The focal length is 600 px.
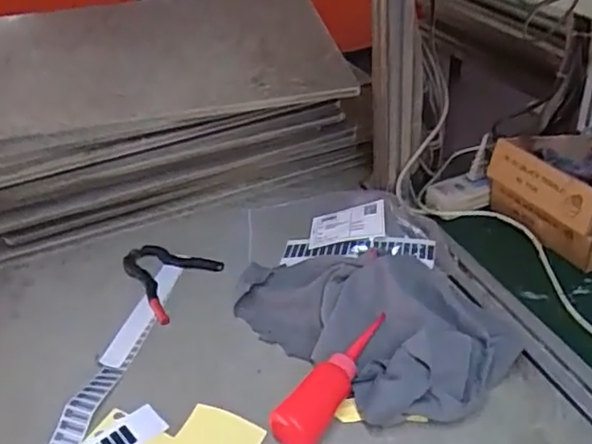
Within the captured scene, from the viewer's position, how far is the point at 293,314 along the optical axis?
722 mm

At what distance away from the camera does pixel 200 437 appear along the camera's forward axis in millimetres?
600

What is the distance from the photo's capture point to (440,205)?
34.30 inches

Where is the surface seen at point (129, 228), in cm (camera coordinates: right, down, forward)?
(-25.2, 1.0, 91.7)

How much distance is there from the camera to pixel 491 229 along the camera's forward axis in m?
0.819

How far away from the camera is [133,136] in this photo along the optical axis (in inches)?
31.87

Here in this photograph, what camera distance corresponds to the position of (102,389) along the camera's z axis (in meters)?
0.647

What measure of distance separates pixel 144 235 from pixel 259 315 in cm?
28.7

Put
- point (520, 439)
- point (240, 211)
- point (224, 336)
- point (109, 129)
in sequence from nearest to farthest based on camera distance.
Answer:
point (520, 439) → point (224, 336) → point (109, 129) → point (240, 211)

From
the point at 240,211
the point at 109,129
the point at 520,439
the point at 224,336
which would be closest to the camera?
the point at 520,439

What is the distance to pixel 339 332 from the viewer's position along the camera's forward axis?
661 millimetres

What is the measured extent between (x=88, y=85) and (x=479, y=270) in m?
0.628

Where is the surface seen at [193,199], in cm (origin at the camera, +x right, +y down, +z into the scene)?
(-15.8, -3.4, 92.9)

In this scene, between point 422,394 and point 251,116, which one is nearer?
point 422,394

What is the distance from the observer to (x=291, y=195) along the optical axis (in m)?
0.940

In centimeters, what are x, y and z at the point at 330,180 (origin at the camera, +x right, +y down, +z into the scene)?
(5.6, -6.7, 96.8)

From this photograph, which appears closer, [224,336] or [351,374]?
[351,374]

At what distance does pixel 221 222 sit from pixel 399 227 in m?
0.276

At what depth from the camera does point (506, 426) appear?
580mm

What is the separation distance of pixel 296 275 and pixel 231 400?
0.178 metres

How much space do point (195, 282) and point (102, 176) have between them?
0.672 feet

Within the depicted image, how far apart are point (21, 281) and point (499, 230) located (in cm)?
65.6

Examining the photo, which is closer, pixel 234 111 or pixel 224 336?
pixel 224 336
